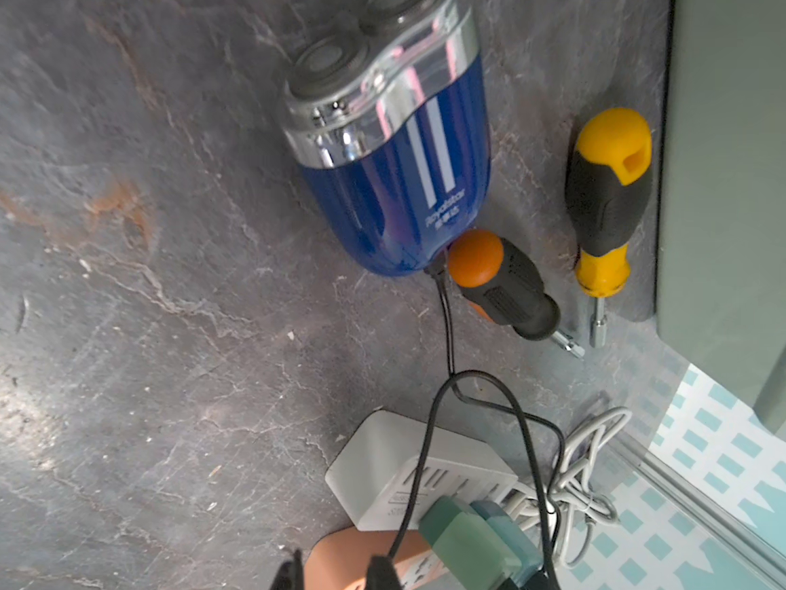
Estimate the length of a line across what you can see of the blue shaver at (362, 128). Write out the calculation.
Physical span ≈ 5.3 cm
Opposite edges: (287, 138), (485, 112)
Apparent span = √((485 − 287)² + (138 − 112)²) = 200 px
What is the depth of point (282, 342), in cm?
17.3
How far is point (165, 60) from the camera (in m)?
0.106
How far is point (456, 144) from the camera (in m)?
0.120
